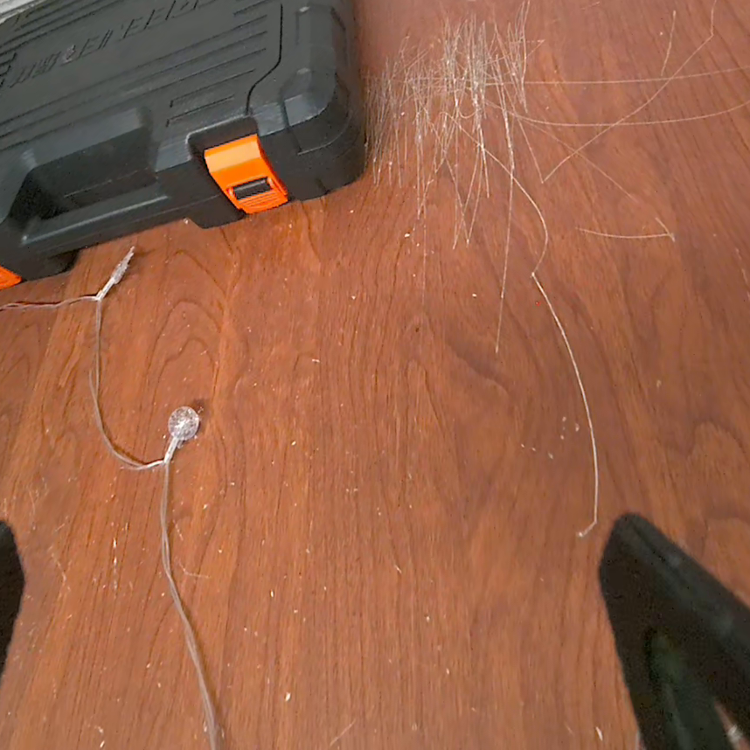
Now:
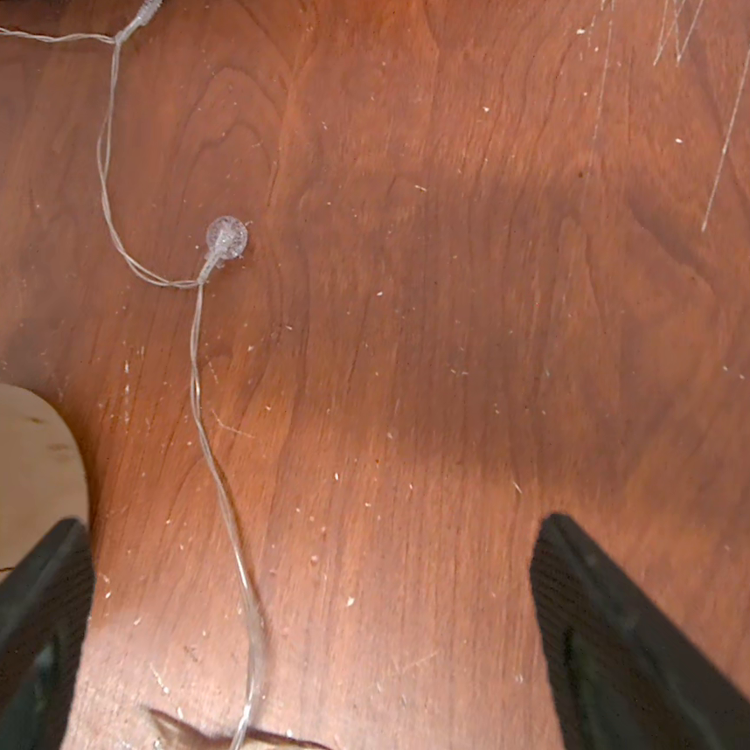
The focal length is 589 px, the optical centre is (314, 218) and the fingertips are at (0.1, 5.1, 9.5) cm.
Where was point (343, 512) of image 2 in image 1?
[279, 622]
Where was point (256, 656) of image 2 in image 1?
out of view
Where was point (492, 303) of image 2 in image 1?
[369, 433]
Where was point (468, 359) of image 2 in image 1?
[357, 479]
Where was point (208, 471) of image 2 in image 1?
[177, 614]
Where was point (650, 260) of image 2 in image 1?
[467, 379]
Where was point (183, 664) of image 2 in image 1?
out of view
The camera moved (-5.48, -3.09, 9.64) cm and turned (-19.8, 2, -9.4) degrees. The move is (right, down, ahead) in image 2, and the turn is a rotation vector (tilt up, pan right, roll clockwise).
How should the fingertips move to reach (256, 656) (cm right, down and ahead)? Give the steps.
Same point in image 1: out of view, so can't triangulate
Estimated depth ≈ 19.8 cm
Right of the camera ≈ -1.9 cm
Down from the camera ≈ 13.8 cm
Offset = (right, down, depth) - fingertips = (-1.9, 13.8, 19.8) - (0.1, 5.1, 9.5) = (-2.0, 8.7, 10.3) cm
Would closing now pinch that exact spot? no
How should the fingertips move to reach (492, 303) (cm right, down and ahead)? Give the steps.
Same point in image 1: (369, 433)
Lens distortion: small
Without the rotation = (369, 433) rotated by (19.8, -2, 9.4) degrees = (328, 225)
Disparity in x = 328 - 492 = -164 px
Pixels from centre = 328 - 314 = 14 px
Depth = (focal length · move right - pixels from centre · move ahead) / disparity = (589 · (-5.48) - 14 · 9.64) / (-164) = (-3227.72 - 134.96) / (-164) = -3362.68 / (-164) = 20.5 cm
Right of the camera ≈ 6.2 cm
Down from the camera ≈ 2.8 cm
Offset = (right, down, depth) - fingertips = (6.2, 2.8, 20.5) - (0.1, 5.1, 9.5) = (6.1, -2.3, 11.0) cm
Would closing now pinch that exact spot? no
